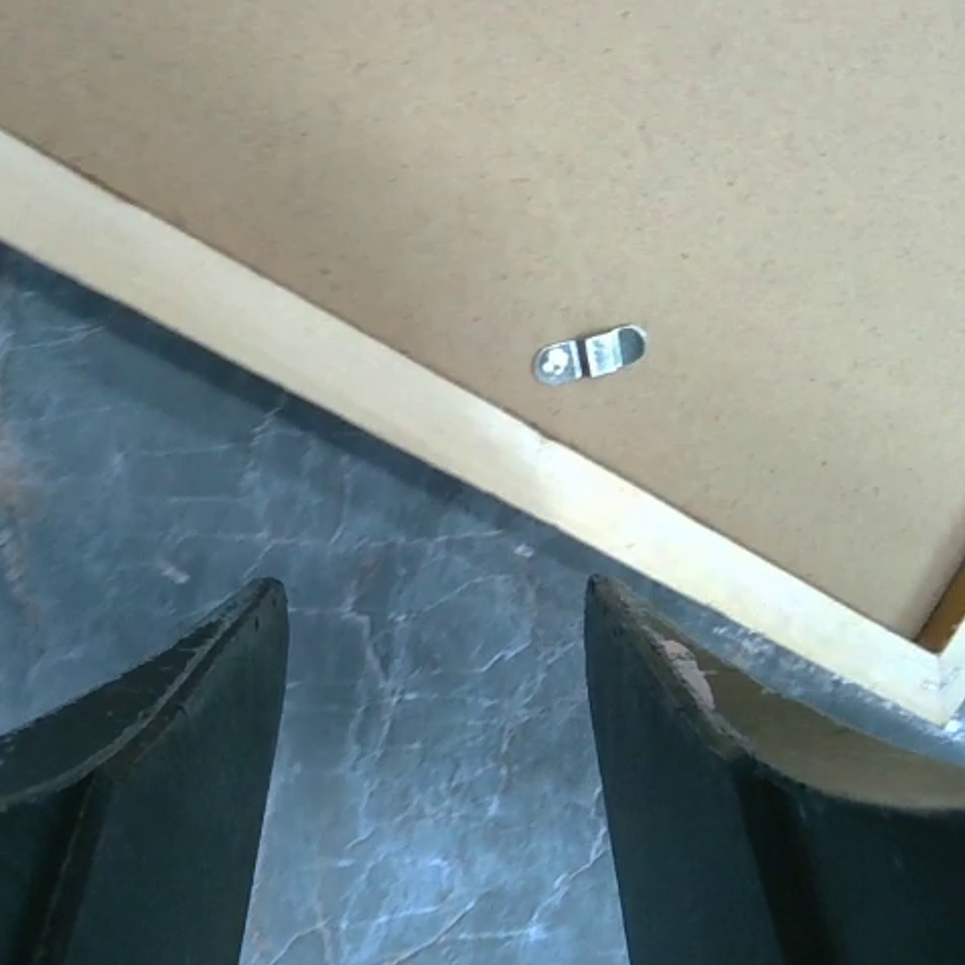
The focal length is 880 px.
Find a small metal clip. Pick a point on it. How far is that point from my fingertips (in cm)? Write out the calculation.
Where the fingertips would meet: pixel (432, 599), depth ≈ 14.9 cm
Small metal clip: pixel (592, 355), depth ≈ 16.8 cm
Forward = object depth − fingertip depth = 16.8 − 14.9 = 1.9 cm
Right of the fingertips ≈ 3.1 cm
Down from the fingertips ≈ -4.4 cm
Straight-line distance = √(forward² + right² + down²) = √(1.9² + 3.1² + (-4.4)²) = 5.7 cm
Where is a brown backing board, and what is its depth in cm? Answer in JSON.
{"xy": [803, 183], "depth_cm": 17.4}
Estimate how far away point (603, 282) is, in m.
0.167
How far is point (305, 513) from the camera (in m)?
0.174
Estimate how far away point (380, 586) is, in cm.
18.2
